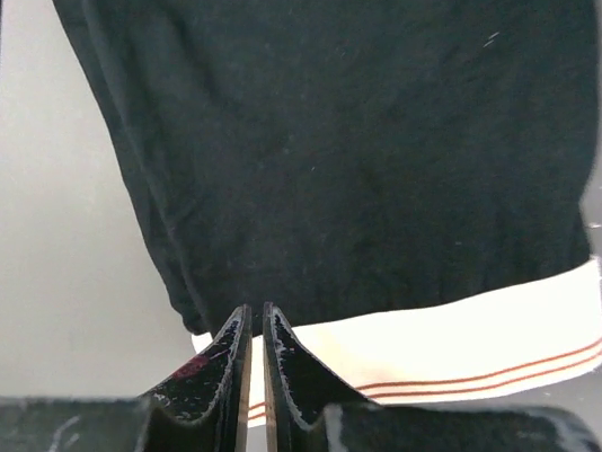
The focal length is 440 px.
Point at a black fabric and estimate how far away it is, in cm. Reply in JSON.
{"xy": [339, 151], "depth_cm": 16.0}
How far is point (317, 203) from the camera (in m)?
0.165
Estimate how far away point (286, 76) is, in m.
0.157
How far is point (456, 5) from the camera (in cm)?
14.2
